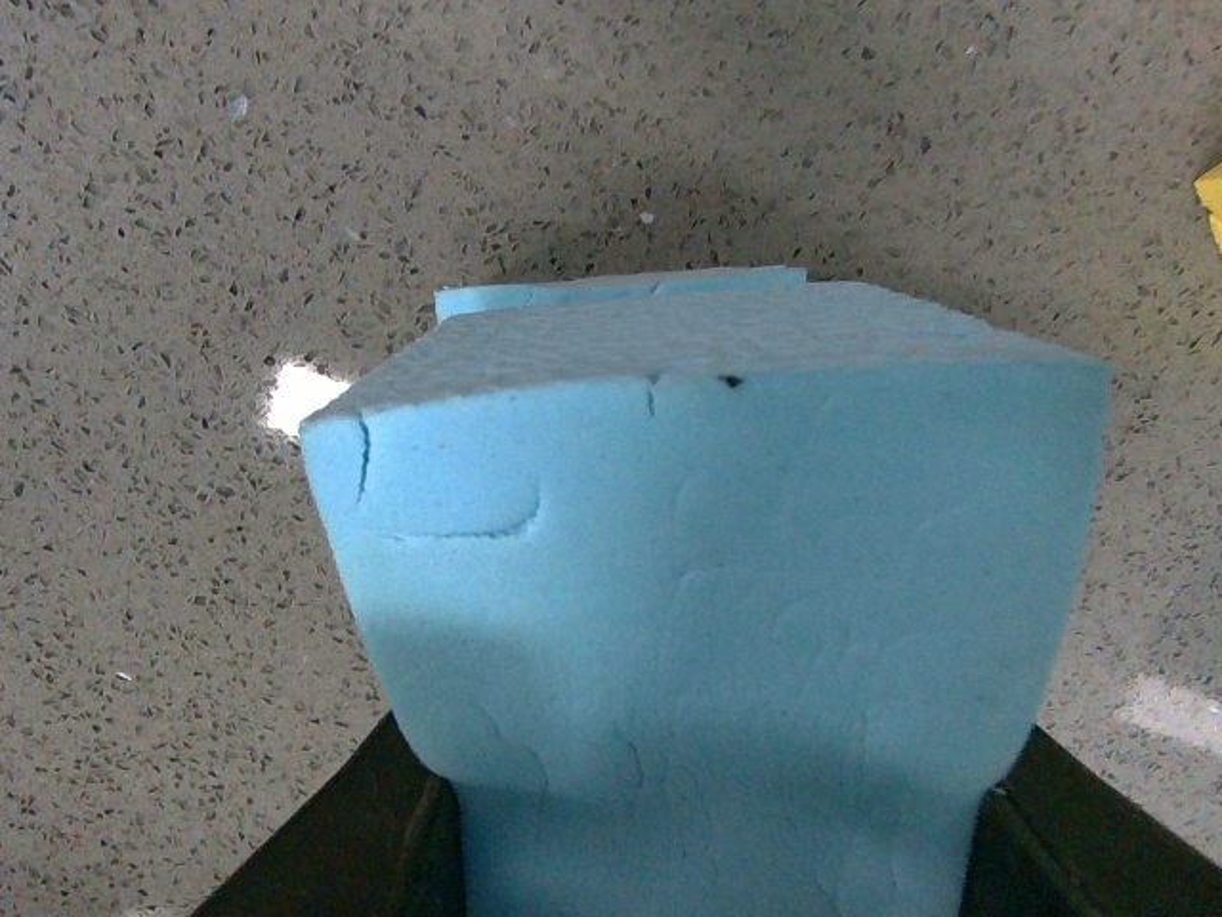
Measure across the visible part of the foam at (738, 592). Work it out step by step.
Actual size ~ 5.8 cm
Opposite edges: (348, 592), (1074, 592)
Apparent size = 1074 - 348 = 726 px
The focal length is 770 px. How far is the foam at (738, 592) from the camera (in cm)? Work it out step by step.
Depth = focal length * actual size / apparent size = 770 * 5.8 / 726 = 6.2 cm
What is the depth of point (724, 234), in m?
0.18
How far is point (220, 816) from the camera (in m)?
0.20
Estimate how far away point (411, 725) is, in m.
0.07
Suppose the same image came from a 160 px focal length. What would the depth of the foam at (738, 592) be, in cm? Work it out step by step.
Depth = focal length * actual size / apparent size = 160 * 5.8 / 726 = 1.3 cm
